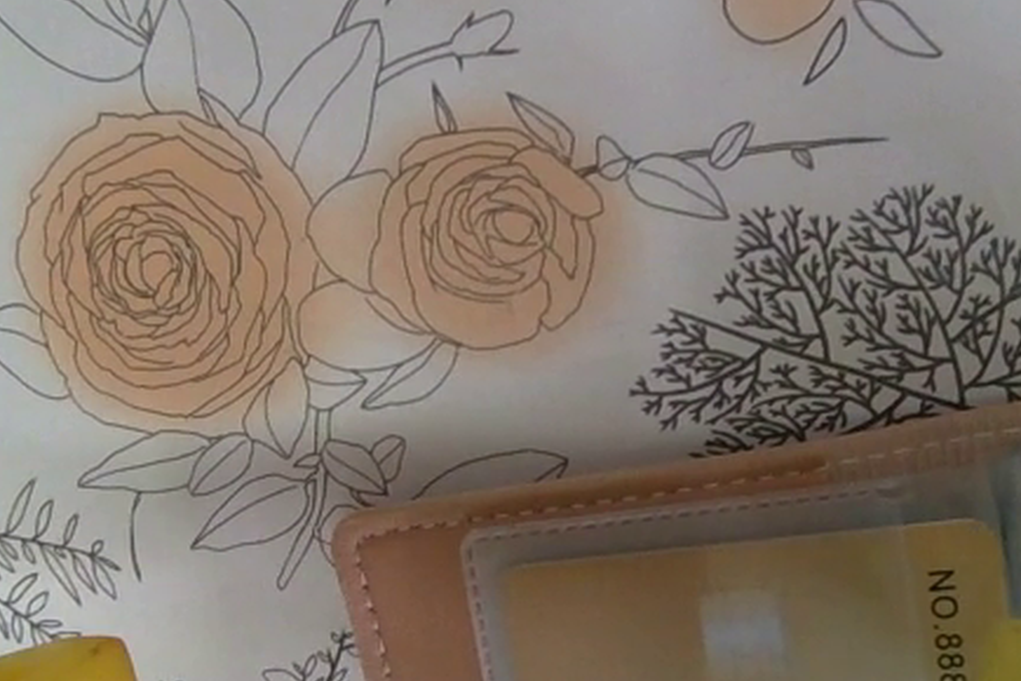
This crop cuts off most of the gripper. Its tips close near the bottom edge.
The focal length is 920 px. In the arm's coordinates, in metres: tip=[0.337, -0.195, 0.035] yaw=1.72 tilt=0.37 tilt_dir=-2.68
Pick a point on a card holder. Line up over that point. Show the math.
Card holder: pixel (400, 560)
Where the gripper would land: (564, 626)
Gap right in the image ≈ -0.020 m
Gap up in the image ≈ 0.006 m
Image right, in the arm's axes = (cos(yaw), sin(yaw)) = (cos(1.72), sin(1.72)) = (-0.149, 0.989)
Image up, in the arm's axes = (-sin(yaw), cos(yaw)) = (-0.989, -0.149)
Move = gap right · image right + gap up · image up = -0.020 · (-0.149, 0.989) + 0.006 · (-0.989, -0.149) = (-0.003, -0.021) m
New position = tip + move = (0.337, -0.195) + (-0.003, -0.021) = (0.334, -0.216) m
Distance to move = √((-0.003)² + (-0.021)²) = 0.021 m
Lined up before moving (within 0.02 m)? 0.021 ≥ 0.02, so no
